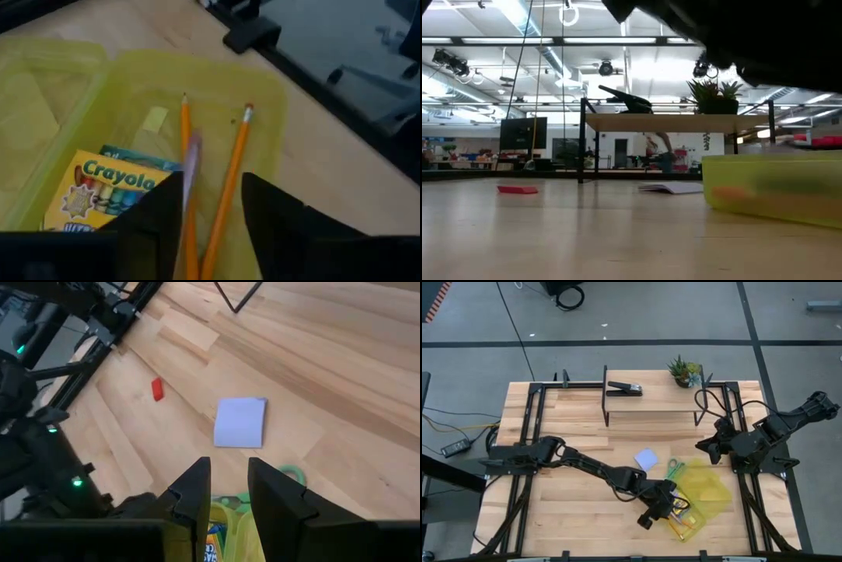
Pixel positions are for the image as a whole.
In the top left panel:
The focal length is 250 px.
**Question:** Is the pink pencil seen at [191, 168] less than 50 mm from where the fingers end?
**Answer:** no

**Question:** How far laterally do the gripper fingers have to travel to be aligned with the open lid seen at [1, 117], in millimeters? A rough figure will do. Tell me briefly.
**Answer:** Just about 184 mm left.

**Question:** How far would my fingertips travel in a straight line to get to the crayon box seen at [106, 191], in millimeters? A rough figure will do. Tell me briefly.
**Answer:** The crayon box seen at [106, 191] is 80 mm away.

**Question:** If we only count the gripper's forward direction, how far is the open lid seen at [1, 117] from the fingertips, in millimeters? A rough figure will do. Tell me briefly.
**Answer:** 121 mm forward.

